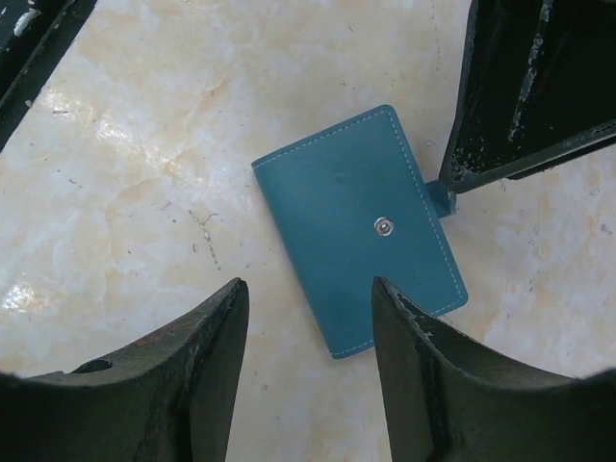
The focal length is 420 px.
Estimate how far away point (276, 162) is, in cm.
19.4
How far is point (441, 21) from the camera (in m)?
0.24
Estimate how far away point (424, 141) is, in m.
0.23
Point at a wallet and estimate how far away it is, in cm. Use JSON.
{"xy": [355, 212], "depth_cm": 19.5}
